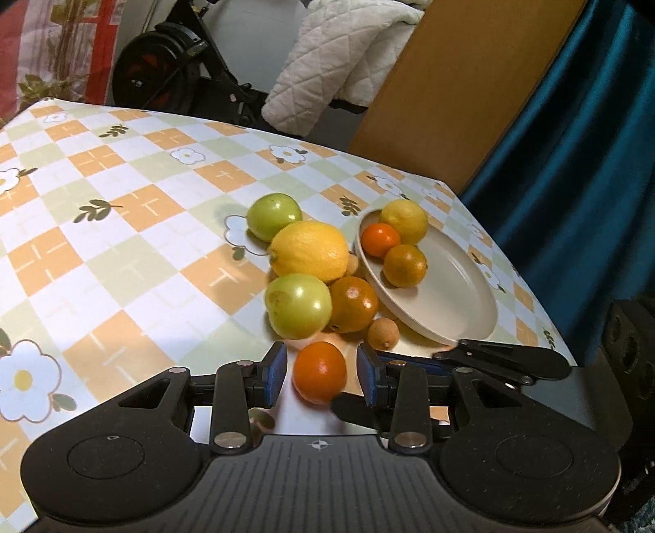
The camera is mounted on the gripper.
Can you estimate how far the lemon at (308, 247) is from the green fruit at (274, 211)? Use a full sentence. Taking depth into account, the green fruit at (274, 211) and the lemon at (308, 247) are 5.3 centimeters apart.
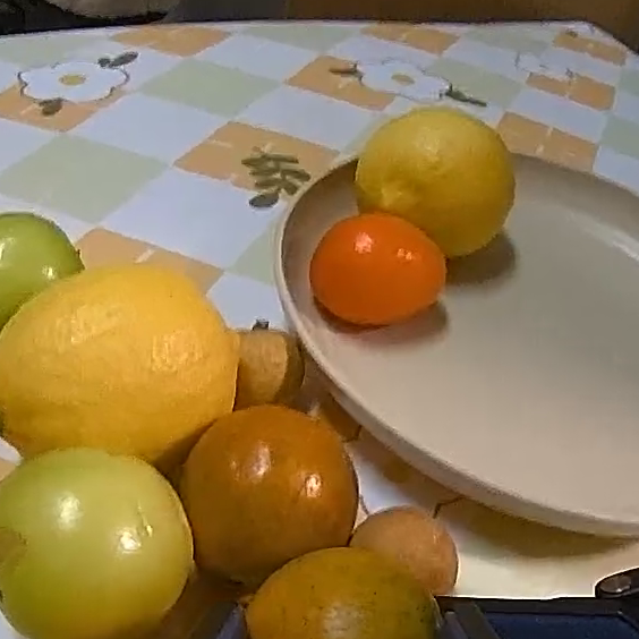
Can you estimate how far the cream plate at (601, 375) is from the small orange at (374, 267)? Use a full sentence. Taking depth into account, the small orange at (374, 267) and the cream plate at (601, 375) are 9.1 centimeters apart.
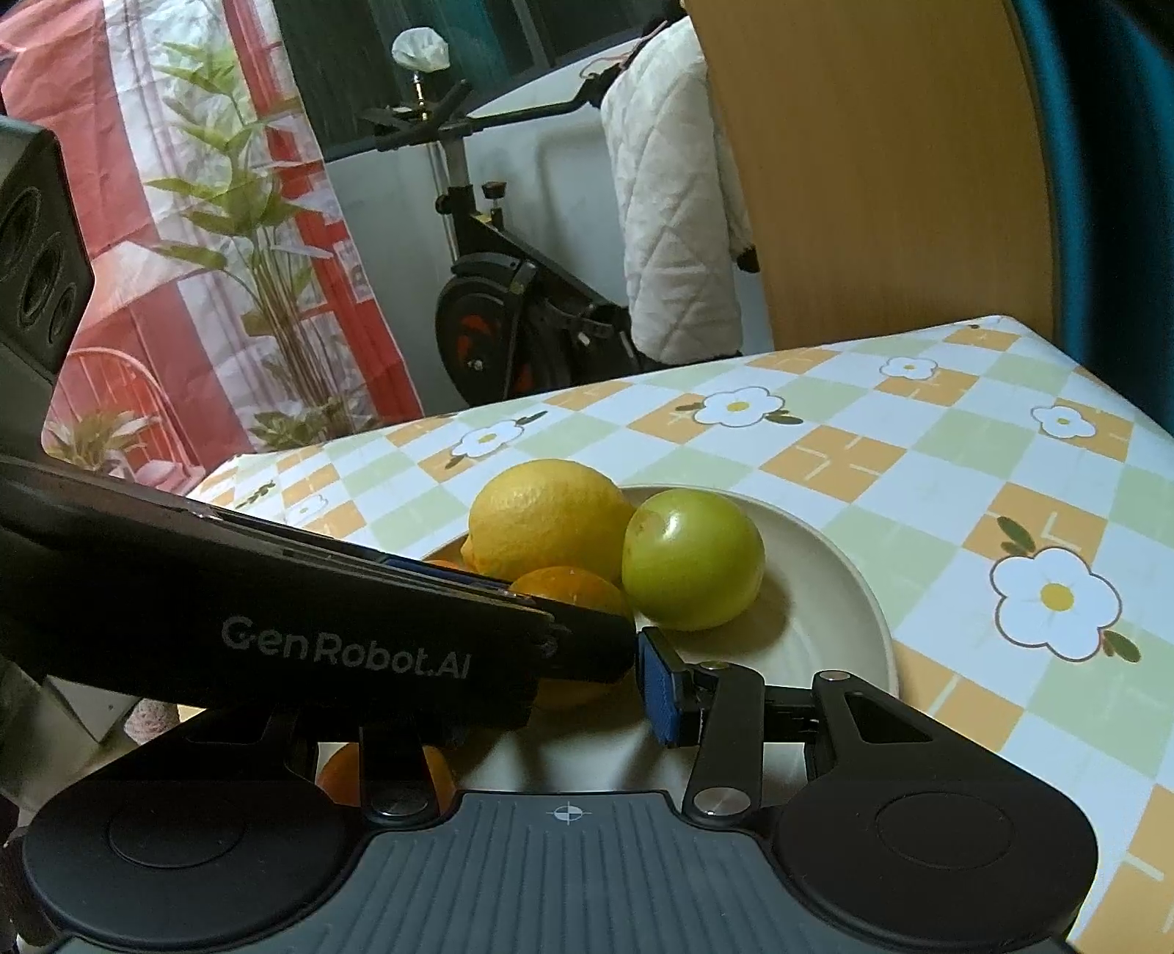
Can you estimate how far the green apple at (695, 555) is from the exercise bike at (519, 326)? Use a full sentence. Taking depth into account, the exercise bike at (519, 326) and the green apple at (695, 555) are 114.0 centimeters apart.
